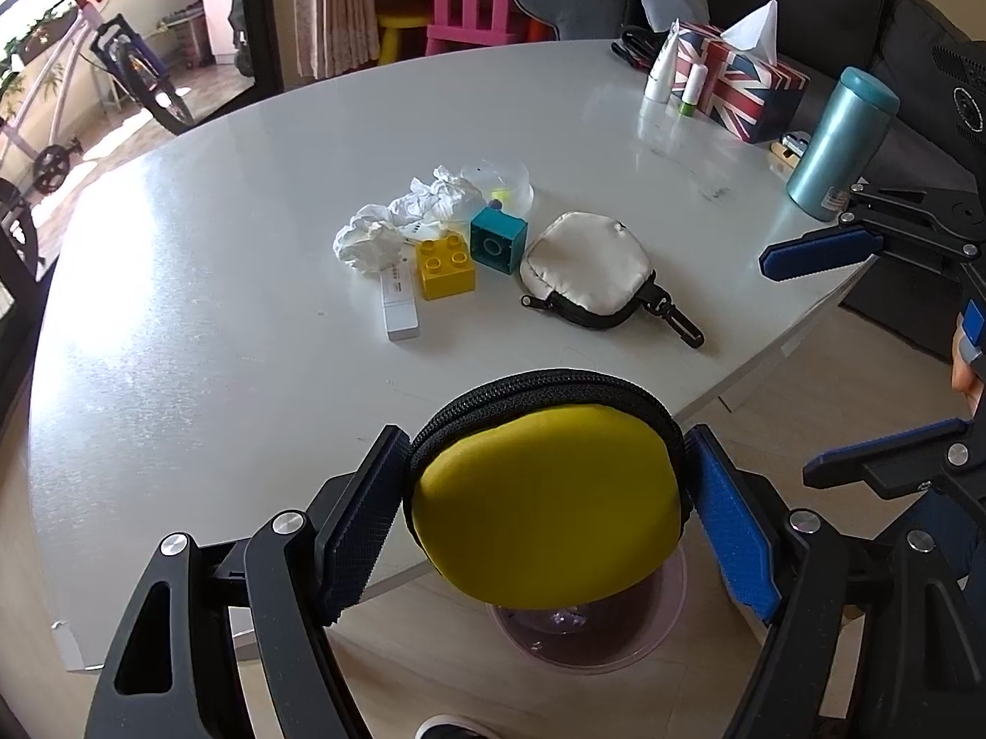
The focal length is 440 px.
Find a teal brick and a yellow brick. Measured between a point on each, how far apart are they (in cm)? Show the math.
Teal brick: at (498, 241), depth ≈ 26.5 cm
Yellow brick: at (444, 266), depth ≈ 25.1 cm
Gap in the image plane ≈ 3.5 cm
Depth gap = 26.5 - 25.1 = 1.4 cm
Straight-line distance = sqrt(gap in the image plane^2 + depth gap^2) = sqrt(3.5^2 + 1.4^2) = 3.8 cm
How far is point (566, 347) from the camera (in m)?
0.25
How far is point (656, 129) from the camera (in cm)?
43.3
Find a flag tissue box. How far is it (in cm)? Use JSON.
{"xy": [737, 79], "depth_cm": 41.7}
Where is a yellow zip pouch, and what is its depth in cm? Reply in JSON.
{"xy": [550, 509], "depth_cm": 9.5}
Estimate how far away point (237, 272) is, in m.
0.25
